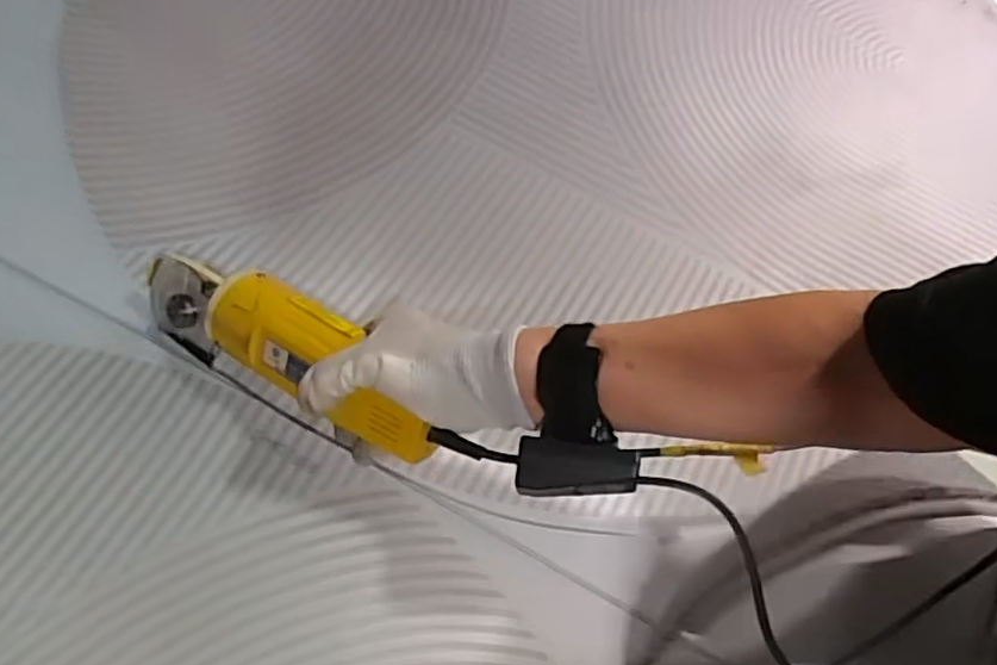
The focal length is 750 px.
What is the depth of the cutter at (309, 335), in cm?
50.1
